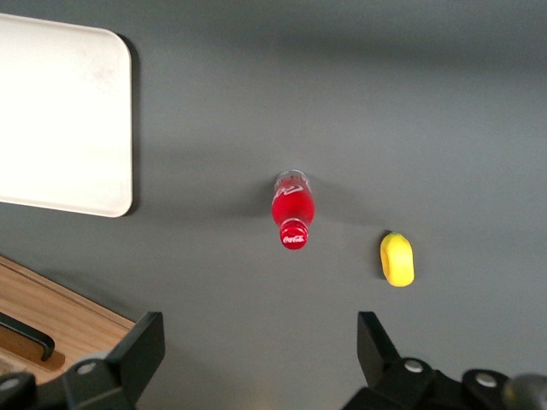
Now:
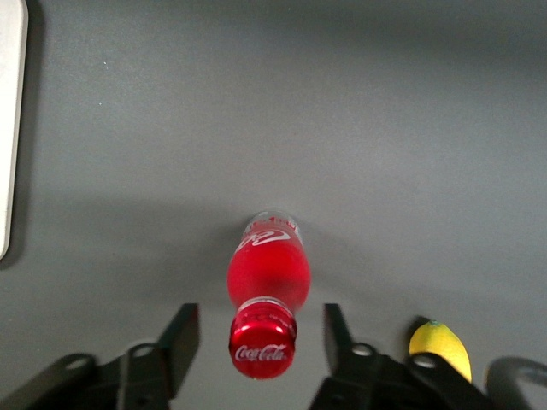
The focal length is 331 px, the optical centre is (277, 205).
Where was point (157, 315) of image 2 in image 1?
[224, 237]
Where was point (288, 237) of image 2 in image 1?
[302, 188]
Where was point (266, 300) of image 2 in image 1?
[294, 219]
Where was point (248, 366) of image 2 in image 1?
[287, 244]
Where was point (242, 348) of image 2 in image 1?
[286, 237]
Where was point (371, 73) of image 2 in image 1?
[350, 78]
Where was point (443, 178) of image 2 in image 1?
[398, 143]
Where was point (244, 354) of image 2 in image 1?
[286, 240]
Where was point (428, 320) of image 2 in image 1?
[390, 232]
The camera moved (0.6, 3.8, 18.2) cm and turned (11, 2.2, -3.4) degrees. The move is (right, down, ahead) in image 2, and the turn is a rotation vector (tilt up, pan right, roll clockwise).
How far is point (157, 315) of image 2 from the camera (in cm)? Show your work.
In image 1: (224, 237)
Lens distortion: small
With the camera's turn undone = (224, 237) rotated by (-11, -2.2, 3.4) degrees = (205, 300)
Parallax in x = 205 - 157 = 48 px
Pixels from centre = 205 - 277 = -72 px
Depth = (focal length * move right - pixels from centre * move ahead) / parallax = (331 * 0.6 - (-72) * 18.2) / 48 = (198.6 - (-1310.4)) / 48 = 1509 / 48 = 31.4 cm
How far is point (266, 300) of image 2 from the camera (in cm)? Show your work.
In image 1: (294, 219)
Lens distortion: small
With the camera's turn undone = (294, 219) rotated by (-11, -2.2, 3.4) degrees = (279, 285)
Parallax in y = 285 - 300 = -15 px
Pixels from centre = 285 - 205 = 80 px
Depth = (focal length * move down - pixels from centre * move ahead) / parallax = (331 * 3.8 - 80 * 18.2) / (-15) = (1257.8 - 1456) / (-15) = -198.2 / (-15) = 13.2 cm
